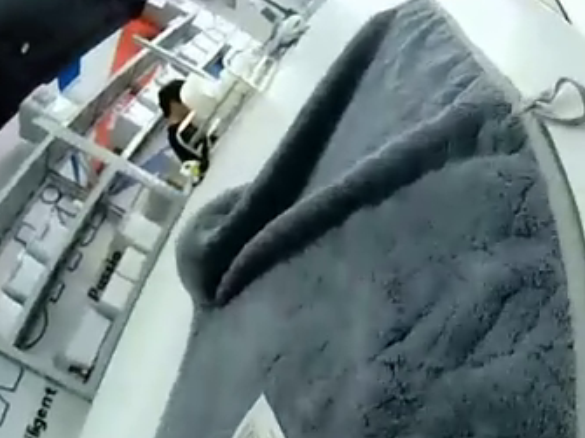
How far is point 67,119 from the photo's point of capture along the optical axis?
7.907 feet

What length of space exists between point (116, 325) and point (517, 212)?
2377 mm

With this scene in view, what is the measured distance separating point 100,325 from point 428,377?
8.115 feet

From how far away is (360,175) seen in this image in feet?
0.73

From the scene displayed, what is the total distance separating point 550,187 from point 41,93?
324.3 centimetres

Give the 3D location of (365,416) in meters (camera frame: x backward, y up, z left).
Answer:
(-0.120, -0.070, -0.029)

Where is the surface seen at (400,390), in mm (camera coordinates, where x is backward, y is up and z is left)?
(-117, -58, -40)

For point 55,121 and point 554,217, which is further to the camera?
point 55,121

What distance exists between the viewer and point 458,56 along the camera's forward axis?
223 millimetres

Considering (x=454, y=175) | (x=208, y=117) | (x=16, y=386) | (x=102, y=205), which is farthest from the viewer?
(x=102, y=205)

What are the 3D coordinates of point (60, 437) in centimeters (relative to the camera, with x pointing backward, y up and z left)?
(-180.3, -141.4, 155.1)

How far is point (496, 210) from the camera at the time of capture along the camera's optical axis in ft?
0.42

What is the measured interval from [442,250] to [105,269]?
9.552ft

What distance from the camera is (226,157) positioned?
1038 millimetres

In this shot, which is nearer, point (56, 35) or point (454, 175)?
point (454, 175)

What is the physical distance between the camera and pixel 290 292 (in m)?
0.23

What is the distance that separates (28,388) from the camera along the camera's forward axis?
1841mm

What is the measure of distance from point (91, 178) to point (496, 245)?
3.26 metres

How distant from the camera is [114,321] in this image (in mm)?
2100

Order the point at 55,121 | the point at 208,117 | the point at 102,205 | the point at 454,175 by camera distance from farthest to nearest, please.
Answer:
the point at 102,205 → the point at 55,121 → the point at 208,117 → the point at 454,175

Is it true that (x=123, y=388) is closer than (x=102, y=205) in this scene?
Yes

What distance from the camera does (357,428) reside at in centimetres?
11.9

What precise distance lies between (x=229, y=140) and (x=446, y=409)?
124.0cm
